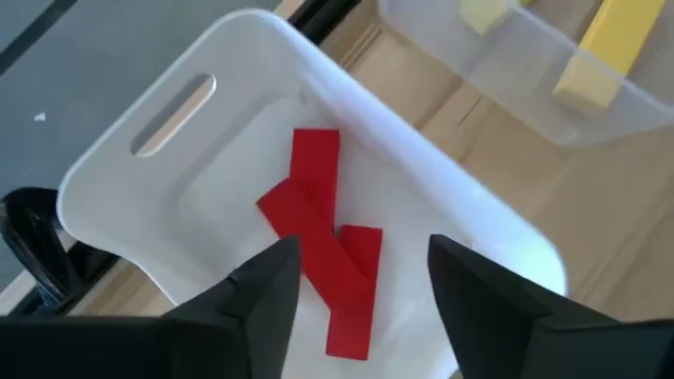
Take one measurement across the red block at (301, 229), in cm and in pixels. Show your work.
True size ≈ 7.8 cm
Edges: (272, 189), (353, 301)
Size in pixels = √((353 - 272)² + (301 - 189)²) = 138 px
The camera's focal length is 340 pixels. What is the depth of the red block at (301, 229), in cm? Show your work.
Distance from the camera = focal length × true size / size in pixels = 340 × 7.8 / 138 = 19.2 cm
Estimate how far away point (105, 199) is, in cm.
17.1
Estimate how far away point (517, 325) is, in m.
0.07
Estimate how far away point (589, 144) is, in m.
0.21
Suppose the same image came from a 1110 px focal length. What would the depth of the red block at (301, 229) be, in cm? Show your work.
Distance from the camera = focal length × true size / size in pixels = 1110 × 7.8 / 138 = 62.7 cm
